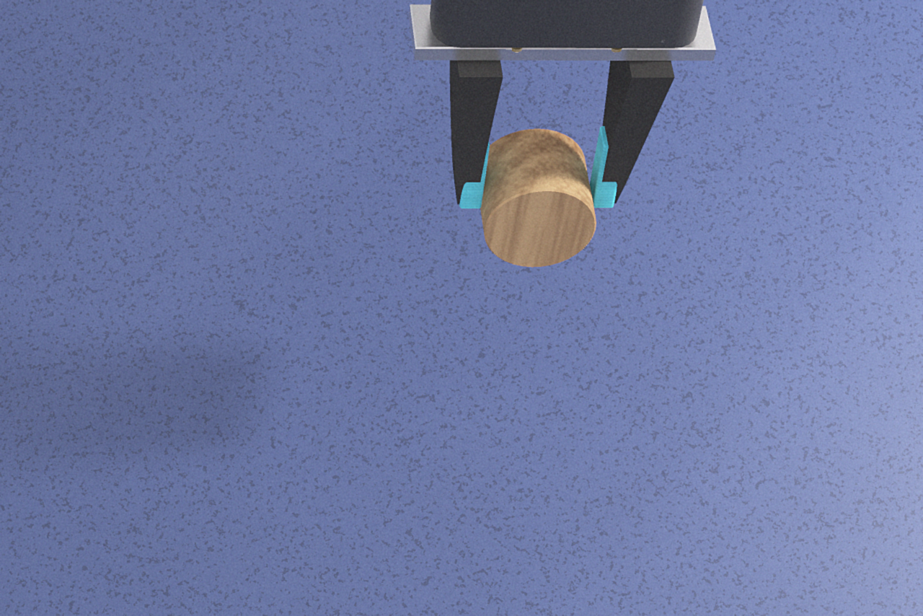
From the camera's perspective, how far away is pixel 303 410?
39.95 inches

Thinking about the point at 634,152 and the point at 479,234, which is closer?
the point at 634,152

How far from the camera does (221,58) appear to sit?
3.597ft

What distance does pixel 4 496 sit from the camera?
3.261 ft

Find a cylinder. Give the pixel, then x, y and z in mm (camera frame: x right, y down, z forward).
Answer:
(536, 198), at (27, -39, 917)

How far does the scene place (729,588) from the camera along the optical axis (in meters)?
0.981

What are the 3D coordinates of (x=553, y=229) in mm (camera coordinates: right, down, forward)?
(33, -28, 929)

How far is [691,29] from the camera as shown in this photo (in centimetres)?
87.0

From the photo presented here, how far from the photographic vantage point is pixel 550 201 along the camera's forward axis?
0.919m

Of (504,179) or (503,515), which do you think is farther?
(503,515)

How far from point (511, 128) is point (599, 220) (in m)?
0.057

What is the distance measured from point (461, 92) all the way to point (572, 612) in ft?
0.711

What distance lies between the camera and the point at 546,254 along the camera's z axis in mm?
939

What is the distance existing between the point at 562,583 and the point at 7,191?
282 millimetres

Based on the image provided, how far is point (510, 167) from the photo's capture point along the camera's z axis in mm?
925

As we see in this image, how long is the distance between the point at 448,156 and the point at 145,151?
0.411ft

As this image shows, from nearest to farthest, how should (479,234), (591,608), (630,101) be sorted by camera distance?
(630,101), (591,608), (479,234)

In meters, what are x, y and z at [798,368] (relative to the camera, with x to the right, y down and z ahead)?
(0.134, 0.024, 1.029)
